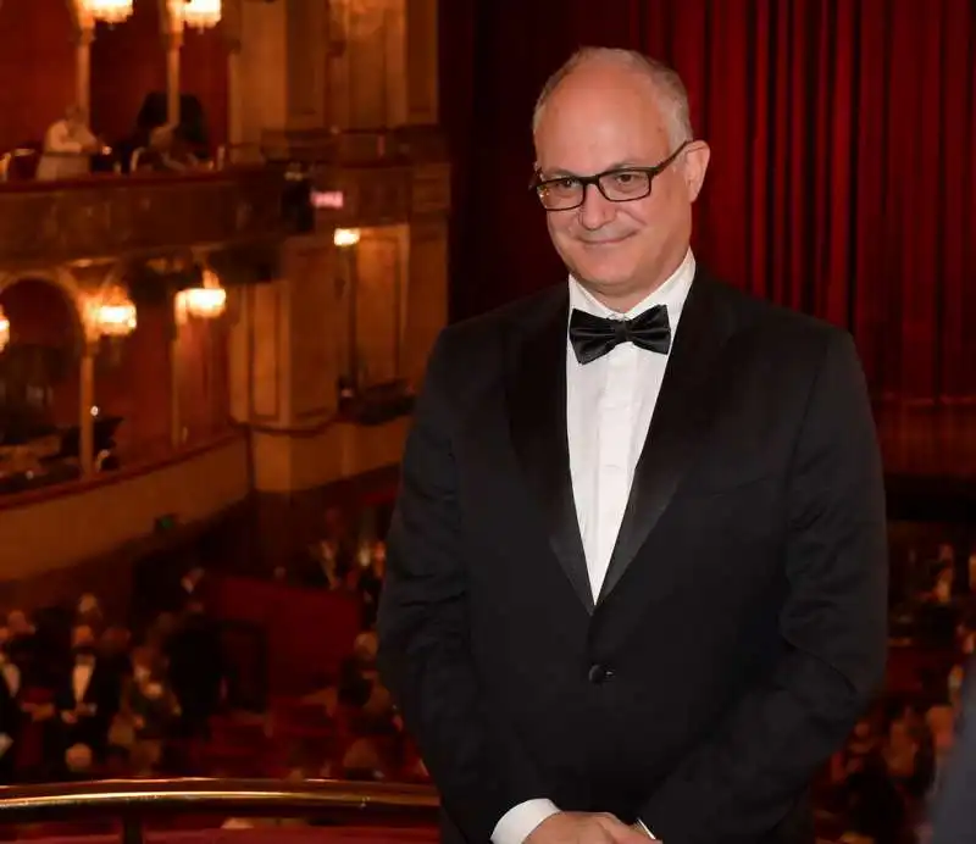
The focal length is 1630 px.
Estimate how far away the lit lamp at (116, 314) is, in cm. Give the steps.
Endpoints: (113, 285), (113, 337)
True size ≈ 33.6 cm
Size in the image = 337 - 285 = 52 px
Depth = focal length · true size / size in the image = 1630 · 33.6 / 52 = 1053.2 cm
